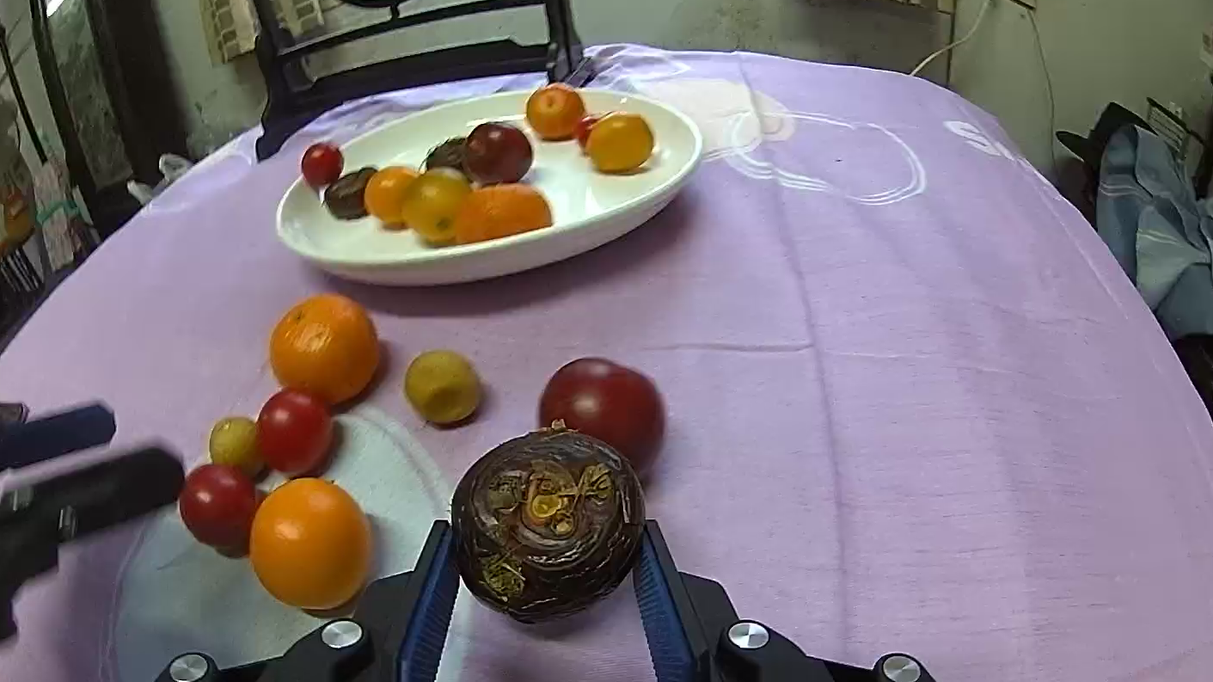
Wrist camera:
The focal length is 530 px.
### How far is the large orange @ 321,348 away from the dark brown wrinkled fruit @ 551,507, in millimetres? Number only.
121

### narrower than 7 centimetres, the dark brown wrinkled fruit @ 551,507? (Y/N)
Y

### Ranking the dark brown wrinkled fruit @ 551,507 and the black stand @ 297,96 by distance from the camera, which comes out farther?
black stand

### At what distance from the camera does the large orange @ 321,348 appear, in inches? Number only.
7.2

